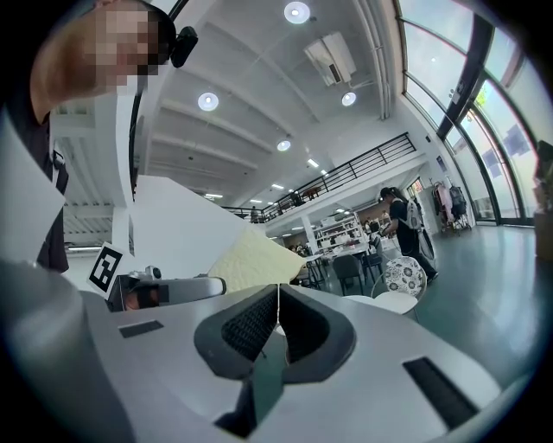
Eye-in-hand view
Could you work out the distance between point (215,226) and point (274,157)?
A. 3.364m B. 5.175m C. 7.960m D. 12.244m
B
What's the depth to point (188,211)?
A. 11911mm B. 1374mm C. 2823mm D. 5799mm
C
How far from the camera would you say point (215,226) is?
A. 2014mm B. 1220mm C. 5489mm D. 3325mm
D
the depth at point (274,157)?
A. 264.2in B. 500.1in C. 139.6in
A
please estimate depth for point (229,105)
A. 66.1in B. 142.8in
B
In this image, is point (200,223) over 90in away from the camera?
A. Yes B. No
A
